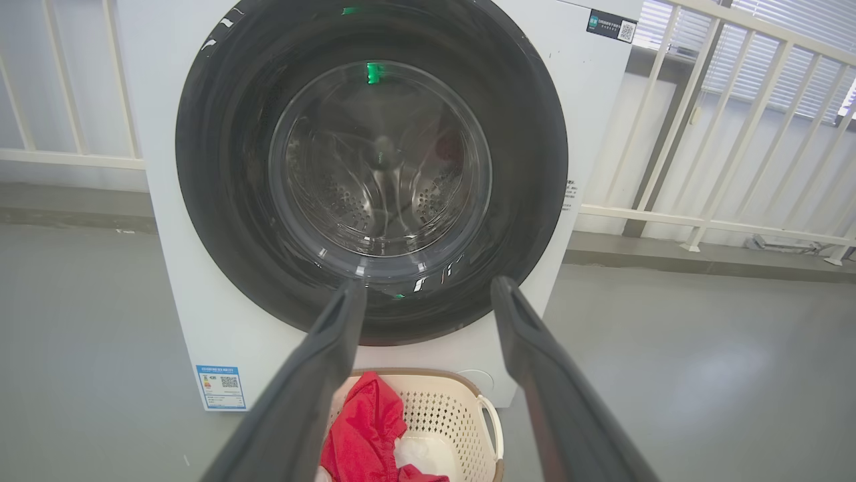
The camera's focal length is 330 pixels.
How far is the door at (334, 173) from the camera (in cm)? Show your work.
Physical span ≈ 45.9 cm
Opposite edges: (178, 173), (566, 173)
Span in pixels = 566 - 178 = 388 px
Distance from the camera = focal length × physical span / span in pixels = 330 × 45.9 / 388 = 39.0 cm
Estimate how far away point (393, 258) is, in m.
0.508
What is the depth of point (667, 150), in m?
1.436
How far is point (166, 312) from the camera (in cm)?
80.1
